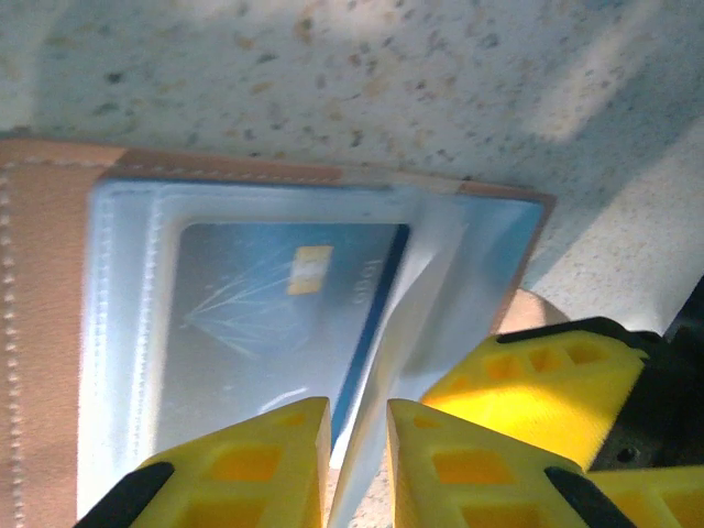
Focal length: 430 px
the blue credit card at (275, 319) distance from viewpoint:
9.9 cm
the spot at (129, 190) distance from viewpoint:
6.6 cm
the spot at (460, 422) distance from viewpoint:
7.6 cm
